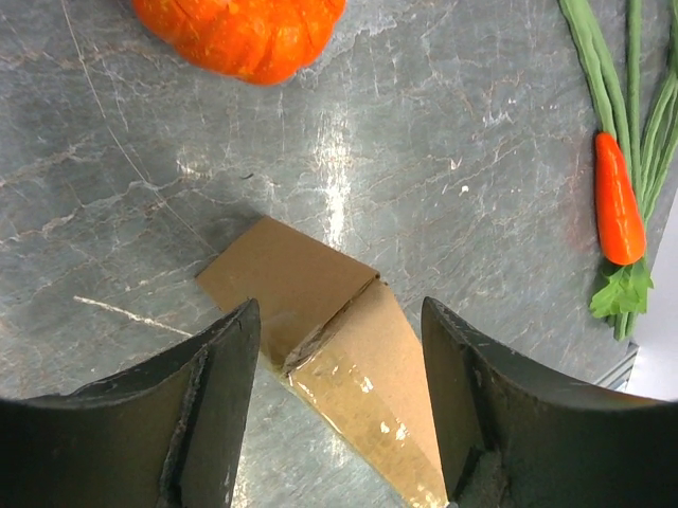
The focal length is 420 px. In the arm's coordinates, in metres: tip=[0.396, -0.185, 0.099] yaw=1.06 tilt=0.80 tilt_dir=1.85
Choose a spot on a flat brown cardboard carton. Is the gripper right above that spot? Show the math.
Flat brown cardboard carton: pixel (291, 275)
Spot straight below the gripper: (338, 309)
Offset right in the image ≈ -0.001 m
Offset up in the image ≈ 0.003 m
Image right, in the arm's axes = (cos(yaw), sin(yaw)) = (cos(1.06), sin(1.06)) = (0.489, 0.872)
Image up, in the arm's axes = (-sin(yaw), cos(yaw)) = (-0.872, 0.489)
Move = offset right × image right + offset up × image up = -0.001 × (0.489, 0.872) + 0.003 × (-0.872, 0.489) = (-0.003, 0.001) m
New position = tip + move = (0.396, -0.185) + (-0.003, 0.001) = (0.393, -0.184) m
Length of the move = √((-0.003)² + 0.001²) = 0.003 m
Lined up (within 0.02 m)? 0.003 < 0.02, so yes
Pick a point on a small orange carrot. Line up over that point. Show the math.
Small orange carrot: pixel (618, 201)
Spot straight below the gripper: (338, 309)
Offset right in the image ≈ 0.401 m
Offset up in the image ≈ -0.022 m, after correcting for the viewing angle (in raw pixels, the point is above the landing spot)
Image right, in the arm's axes = (cos(yaw), sin(yaw)) = (cos(1.06), sin(1.06)) = (0.489, 0.872)
Image up, in the arm's axes = (-sin(yaw), cos(yaw)) = (-0.872, 0.489)
Move = offset right × image right + offset up × image up = 0.401 × (0.489, 0.872) + (-0.022) × (-0.872, 0.489) = (0.215, 0.339) m
New position = tip + move = (0.396, -0.185) + (0.215, 0.339) = (0.611, 0.154) m
Length of the move = √(0.215² + 0.339²) = 0.401 m
Lined up to begin with (within 0.02 m)? 0.401 ≥ 0.02, so no
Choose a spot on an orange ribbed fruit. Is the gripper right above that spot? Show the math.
Orange ribbed fruit: pixel (244, 37)
Spot straight below the gripper: (338, 309)
Offset right in the image ≈ -0.013 m
Offset up in the image ≈ 0.091 m
Image right, in the arm's axes = (cos(yaw), sin(yaw)) = (cos(1.06), sin(1.06)) = (0.489, 0.872)
Image up, in the arm's axes = (-sin(yaw), cos(yaw)) = (-0.872, 0.489)
Move = offset right × image right + offset up × image up = -0.013 × (0.489, 0.872) + 0.091 × (-0.872, 0.489) = (-0.086, 0.033) m
New position = tip + move = (0.396, -0.185) + (-0.086, 0.033) = (0.310, -0.152) m
Length of the move = √((-0.086)² + 0.033²) = 0.092 m
Lined up (within 0.02 m)? 0.092 ≥ 0.02, so no
